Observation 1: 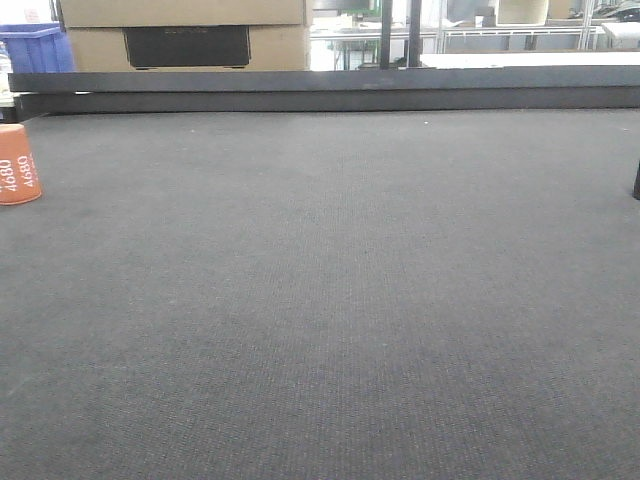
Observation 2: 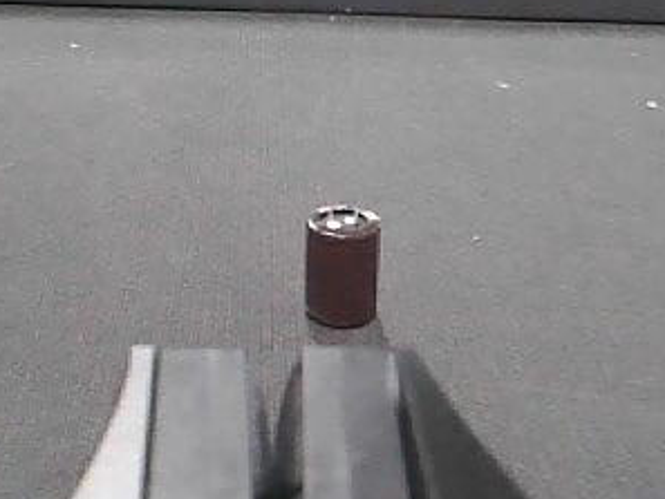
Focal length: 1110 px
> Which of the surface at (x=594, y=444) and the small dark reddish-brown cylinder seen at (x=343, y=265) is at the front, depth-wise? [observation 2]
The surface at (x=594, y=444)
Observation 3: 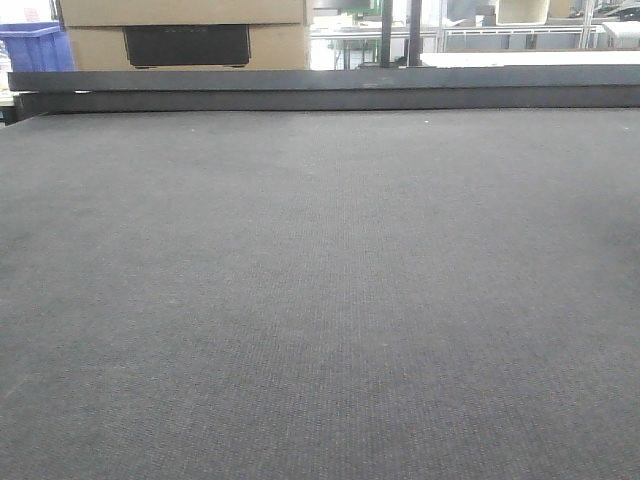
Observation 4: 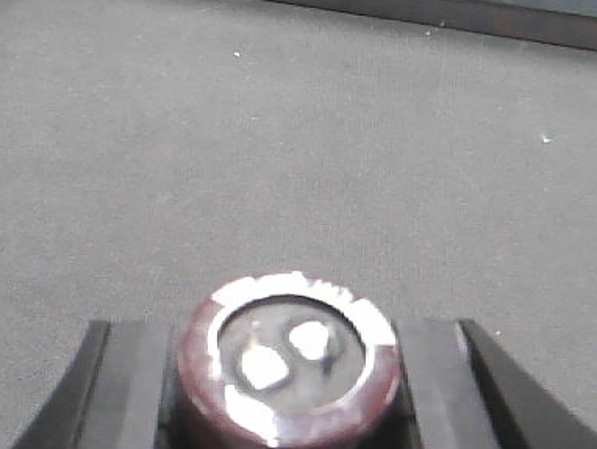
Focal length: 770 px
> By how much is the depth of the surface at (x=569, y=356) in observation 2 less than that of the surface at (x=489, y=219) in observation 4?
19.2 centimeters
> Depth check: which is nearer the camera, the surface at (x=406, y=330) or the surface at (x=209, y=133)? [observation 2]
The surface at (x=406, y=330)
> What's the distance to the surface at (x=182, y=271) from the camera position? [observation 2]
48.6 centimeters
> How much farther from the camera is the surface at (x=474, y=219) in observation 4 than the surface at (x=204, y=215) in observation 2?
10.0 centimeters
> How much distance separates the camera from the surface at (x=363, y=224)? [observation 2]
46.1 centimeters
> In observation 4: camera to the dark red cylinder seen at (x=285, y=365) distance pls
10.2 centimeters
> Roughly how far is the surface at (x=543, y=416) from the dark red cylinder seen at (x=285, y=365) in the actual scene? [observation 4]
3.1 centimeters
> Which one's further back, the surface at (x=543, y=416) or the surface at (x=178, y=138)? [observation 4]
The surface at (x=178, y=138)
